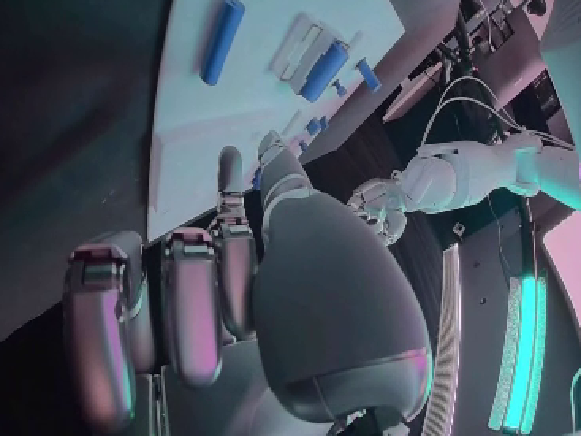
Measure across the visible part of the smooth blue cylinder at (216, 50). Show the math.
Actual size ≈ 4.7 cm
Opposite edges: (205, 81), (235, 1)
Size in the image = √((235 - 205)² + (81 - 1)²) = 85 px
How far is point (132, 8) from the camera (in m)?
0.076
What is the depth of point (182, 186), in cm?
26.0
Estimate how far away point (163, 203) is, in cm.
25.9
